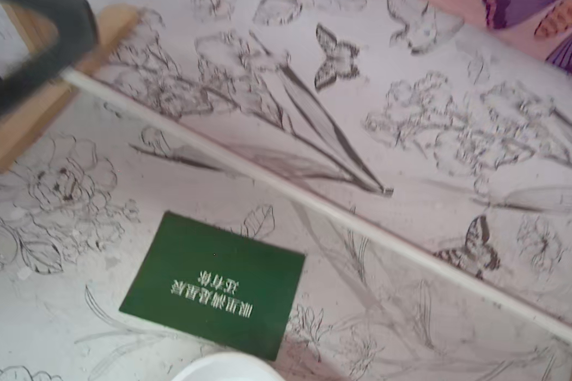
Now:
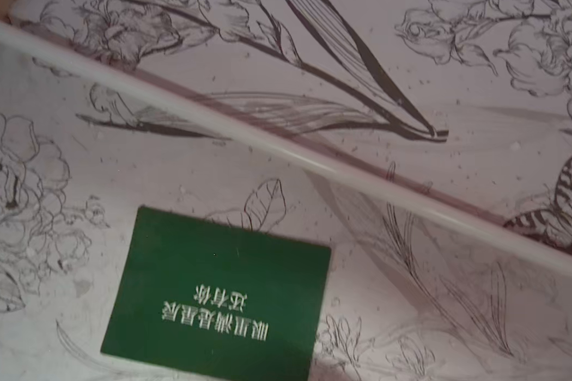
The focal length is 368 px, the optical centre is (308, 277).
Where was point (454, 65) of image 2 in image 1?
[399, 149]
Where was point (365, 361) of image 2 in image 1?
[324, 341]
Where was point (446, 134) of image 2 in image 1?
[392, 191]
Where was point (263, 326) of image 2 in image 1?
[248, 307]
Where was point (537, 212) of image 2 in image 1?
[453, 250]
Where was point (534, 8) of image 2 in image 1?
[452, 123]
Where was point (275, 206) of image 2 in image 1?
[267, 223]
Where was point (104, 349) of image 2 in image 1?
[121, 309]
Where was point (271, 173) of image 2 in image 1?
[266, 201]
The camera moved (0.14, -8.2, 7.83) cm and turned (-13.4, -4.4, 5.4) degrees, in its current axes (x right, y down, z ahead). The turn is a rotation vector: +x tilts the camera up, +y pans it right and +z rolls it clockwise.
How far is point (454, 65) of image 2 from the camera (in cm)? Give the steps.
In image 1: (399, 149)
Lens distortion: small, but non-square pixels can throw off triangulation
Estimated depth ≈ 28.4 cm
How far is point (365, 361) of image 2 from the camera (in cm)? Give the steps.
In image 1: (324, 341)
Lens distortion: small
Corrected for the turn = (324, 341) rotated by (13.4, 4.4, -5.4) degrees = (354, 251)
Disparity in y = 251 - 361 = -110 px
Pixels from centre = 251 - 277 = -26 px
Depth = (focal length * move down - pixels from centre * move ahead) / disparity = (368 * (-8.2) - (-26) * 7.83) / (-110) = (-3017.6 - (-203.58)) / (-110) = -2814.02 / (-110) = 25.6 cm
